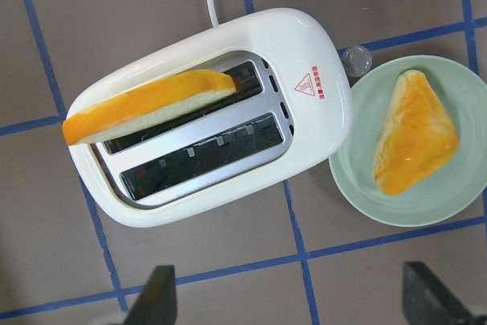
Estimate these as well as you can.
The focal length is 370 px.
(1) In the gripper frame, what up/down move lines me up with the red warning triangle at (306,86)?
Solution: Up 81 millimetres
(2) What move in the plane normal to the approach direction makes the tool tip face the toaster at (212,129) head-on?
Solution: Left 48 millimetres, up 49 millimetres
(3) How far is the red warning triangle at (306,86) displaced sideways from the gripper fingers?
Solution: Right 23 millimetres
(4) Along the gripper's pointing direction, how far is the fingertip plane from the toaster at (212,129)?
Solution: 132 millimetres
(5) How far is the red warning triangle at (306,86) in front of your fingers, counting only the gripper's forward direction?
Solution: 125 millimetres
